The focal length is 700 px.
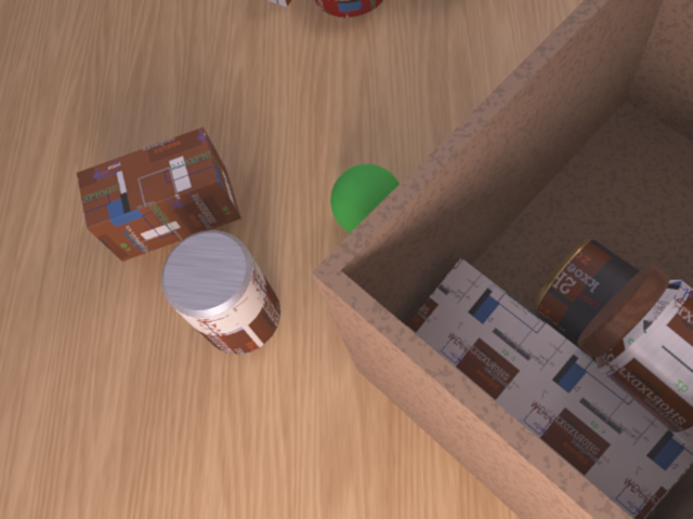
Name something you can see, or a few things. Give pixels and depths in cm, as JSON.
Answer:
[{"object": "ball", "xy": [360, 194], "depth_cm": 60.8}, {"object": "box", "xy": [157, 195], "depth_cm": 62.4}, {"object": "can", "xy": [221, 292], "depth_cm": 53.8}]

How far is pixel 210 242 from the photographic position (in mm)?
557

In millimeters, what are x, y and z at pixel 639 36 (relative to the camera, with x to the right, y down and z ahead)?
(239, -183, 574)

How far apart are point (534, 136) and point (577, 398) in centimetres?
19.5

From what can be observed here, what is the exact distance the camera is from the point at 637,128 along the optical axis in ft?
2.190

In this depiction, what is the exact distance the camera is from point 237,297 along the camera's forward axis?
53.7cm

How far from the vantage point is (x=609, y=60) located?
0.551 m

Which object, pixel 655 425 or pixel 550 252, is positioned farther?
pixel 550 252

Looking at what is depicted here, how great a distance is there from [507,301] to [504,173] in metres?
0.097

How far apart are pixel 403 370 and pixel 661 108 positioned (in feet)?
1.307

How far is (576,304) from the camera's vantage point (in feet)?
1.775

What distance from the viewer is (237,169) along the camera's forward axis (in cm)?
71.4

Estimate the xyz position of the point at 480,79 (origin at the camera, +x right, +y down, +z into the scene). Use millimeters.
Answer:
(137, -184, 718)

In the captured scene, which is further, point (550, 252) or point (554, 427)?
point (550, 252)

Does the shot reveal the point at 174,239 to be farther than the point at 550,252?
Yes

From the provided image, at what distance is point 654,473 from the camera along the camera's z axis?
1.543ft

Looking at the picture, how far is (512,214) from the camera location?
2.065 feet

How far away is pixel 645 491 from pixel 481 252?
0.241 m
